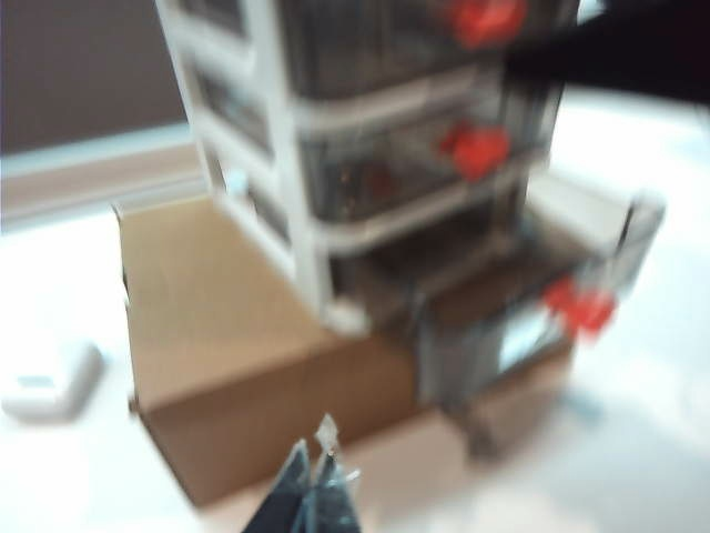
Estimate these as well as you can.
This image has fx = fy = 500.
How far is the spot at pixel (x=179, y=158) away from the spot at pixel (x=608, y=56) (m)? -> ~0.538 m
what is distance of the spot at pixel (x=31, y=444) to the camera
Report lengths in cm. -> ~29.5 cm
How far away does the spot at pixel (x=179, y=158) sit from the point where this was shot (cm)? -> ~60.6 cm
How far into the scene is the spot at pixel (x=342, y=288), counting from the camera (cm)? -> ~22.8 cm
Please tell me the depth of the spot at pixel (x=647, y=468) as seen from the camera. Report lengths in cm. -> ~26.5 cm
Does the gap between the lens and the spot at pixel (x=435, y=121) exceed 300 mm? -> nope
